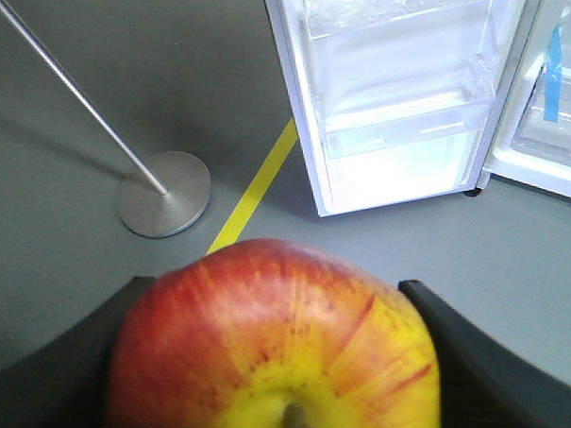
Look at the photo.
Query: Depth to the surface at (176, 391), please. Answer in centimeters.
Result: approx. 8.4 cm
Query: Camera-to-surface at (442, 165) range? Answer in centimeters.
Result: approx. 102.5 cm
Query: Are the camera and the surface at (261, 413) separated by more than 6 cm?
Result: yes
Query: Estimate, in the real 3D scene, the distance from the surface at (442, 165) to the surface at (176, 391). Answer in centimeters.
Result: approx. 101.8 cm
